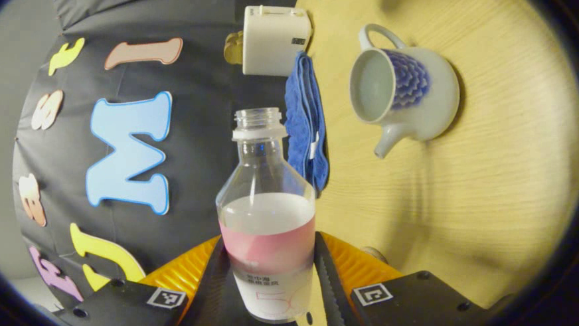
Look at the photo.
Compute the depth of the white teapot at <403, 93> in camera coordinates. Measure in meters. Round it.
The estimated depth of the white teapot at <403, 93> from the camera is 0.11 meters.
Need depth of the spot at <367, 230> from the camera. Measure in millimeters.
In camera coordinates, the spot at <367, 230> has a depth of 262 millimeters.
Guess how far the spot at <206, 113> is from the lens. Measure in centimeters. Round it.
The estimated depth of the spot at <206, 113> from the camera is 59 centimeters.
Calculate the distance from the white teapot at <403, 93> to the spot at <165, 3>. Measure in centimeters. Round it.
The Euclidean distance from the white teapot at <403, 93> to the spot at <165, 3> measures 106 centimeters.
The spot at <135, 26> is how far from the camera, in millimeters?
The range from the camera to the spot at <135, 26> is 530 millimeters.
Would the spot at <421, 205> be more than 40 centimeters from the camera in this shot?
No.
